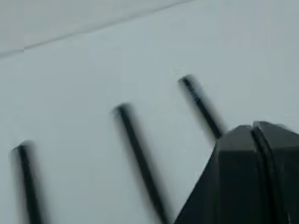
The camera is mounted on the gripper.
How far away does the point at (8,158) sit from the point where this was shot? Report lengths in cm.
24.1 centimetres.
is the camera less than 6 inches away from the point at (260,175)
Yep.
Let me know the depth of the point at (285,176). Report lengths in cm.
6.6 centimetres.
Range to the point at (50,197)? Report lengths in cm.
21.6 centimetres.
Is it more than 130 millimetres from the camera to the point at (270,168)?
Nope.
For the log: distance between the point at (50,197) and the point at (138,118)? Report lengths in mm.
64 millimetres.
